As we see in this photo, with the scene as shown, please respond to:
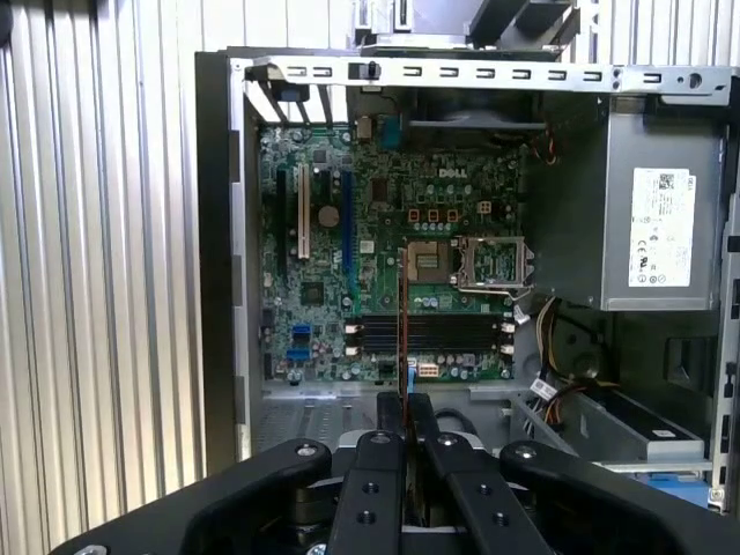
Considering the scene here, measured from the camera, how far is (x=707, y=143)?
0.297 meters

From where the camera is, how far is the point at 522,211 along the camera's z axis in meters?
0.446

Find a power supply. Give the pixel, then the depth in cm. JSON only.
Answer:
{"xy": [659, 226], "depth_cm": 30.1}

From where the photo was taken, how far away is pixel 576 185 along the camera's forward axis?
33.9 centimetres

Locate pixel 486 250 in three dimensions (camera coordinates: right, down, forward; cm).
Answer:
(11.1, -3.2, 44.1)

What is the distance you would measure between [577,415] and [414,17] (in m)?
0.397

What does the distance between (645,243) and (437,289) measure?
188 mm

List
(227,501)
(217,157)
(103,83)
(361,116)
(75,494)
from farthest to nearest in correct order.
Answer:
(75,494)
(103,83)
(361,116)
(217,157)
(227,501)

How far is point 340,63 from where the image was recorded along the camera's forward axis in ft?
0.886

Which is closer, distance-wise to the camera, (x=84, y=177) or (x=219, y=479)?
(x=219, y=479)

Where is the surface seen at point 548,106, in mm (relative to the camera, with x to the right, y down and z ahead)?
(126, -124, 321)

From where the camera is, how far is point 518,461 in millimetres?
102

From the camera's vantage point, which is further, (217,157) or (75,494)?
(75,494)

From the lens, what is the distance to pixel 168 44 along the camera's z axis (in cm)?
42.5

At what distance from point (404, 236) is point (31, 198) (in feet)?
1.194

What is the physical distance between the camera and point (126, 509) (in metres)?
0.466

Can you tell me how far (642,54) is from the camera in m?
0.444

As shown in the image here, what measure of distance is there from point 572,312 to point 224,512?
440mm
